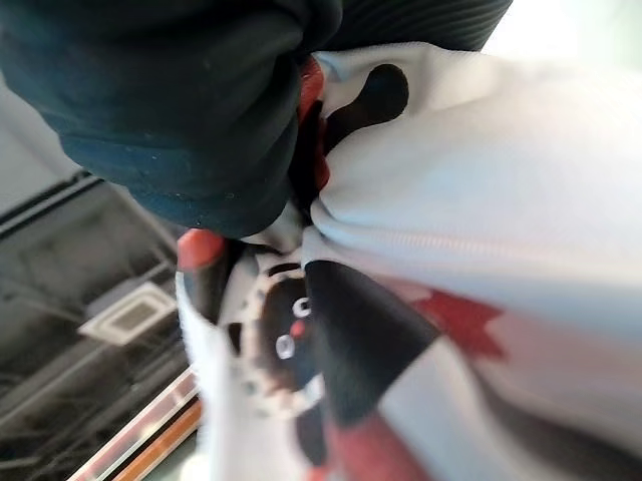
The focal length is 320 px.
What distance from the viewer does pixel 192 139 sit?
5.7cm

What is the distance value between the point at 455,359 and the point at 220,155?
6.0 cm

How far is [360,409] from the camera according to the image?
60mm

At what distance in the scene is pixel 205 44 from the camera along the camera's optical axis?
4.8 centimetres

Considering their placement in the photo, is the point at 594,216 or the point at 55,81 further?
the point at 594,216

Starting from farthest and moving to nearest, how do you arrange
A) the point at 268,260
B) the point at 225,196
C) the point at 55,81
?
the point at 268,260 > the point at 225,196 > the point at 55,81

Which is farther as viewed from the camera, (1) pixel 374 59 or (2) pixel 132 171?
(1) pixel 374 59

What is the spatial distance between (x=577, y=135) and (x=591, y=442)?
3.33 inches

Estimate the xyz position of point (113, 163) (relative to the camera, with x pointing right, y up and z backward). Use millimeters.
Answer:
(-38, 18, -62)

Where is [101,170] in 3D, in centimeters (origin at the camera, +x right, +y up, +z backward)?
(-4.1, 1.7, -6.4)

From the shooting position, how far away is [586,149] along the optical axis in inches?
3.63

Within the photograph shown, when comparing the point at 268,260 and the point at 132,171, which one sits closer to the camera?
the point at 132,171

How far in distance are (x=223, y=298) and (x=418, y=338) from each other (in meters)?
0.057

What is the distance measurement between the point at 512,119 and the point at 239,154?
0.286ft

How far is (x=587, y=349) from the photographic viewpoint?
69mm

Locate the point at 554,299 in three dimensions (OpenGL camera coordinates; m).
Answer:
(0.058, -0.010, -0.074)

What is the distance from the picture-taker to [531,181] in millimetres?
88

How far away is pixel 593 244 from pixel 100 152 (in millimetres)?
110

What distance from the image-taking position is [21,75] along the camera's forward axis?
0.156 ft

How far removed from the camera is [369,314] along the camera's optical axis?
0.068 meters

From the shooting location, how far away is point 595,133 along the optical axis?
95 mm

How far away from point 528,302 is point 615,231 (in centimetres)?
2.7

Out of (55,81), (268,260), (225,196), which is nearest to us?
(55,81)
